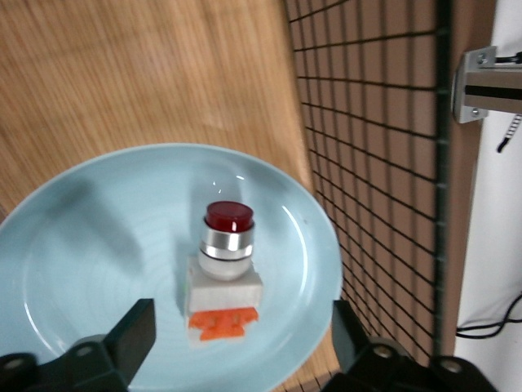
the plate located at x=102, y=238 sideways correction ... 74 millimeters to the left
up/down move to align with the red button (tool frame) ... 54 millimeters up
the plate observed depth ... 164 millimeters
L/R offset from the fingertips to the red button ... 6 millimeters to the left
Vertical TCP aim correction toward the plate (wrist cam) ... up
